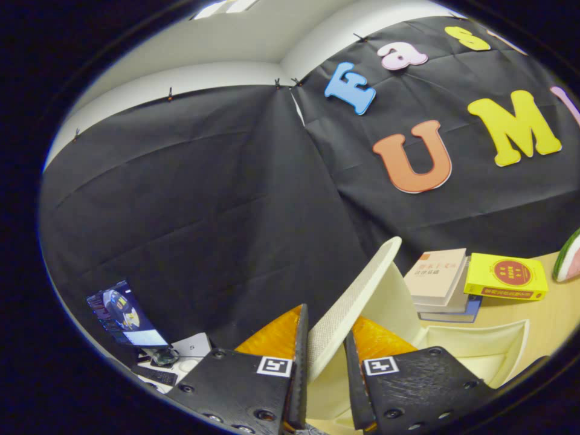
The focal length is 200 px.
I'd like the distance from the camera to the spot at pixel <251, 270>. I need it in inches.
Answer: roughly 32.8 in
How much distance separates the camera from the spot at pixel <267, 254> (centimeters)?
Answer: roughly 86.0 cm
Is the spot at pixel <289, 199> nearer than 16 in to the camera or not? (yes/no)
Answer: no
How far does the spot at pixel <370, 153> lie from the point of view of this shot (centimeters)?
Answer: roughly 83.4 cm
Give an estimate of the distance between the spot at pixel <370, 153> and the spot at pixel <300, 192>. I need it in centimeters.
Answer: roughly 40.8 cm
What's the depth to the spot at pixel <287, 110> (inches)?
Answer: roughly 38.3 in
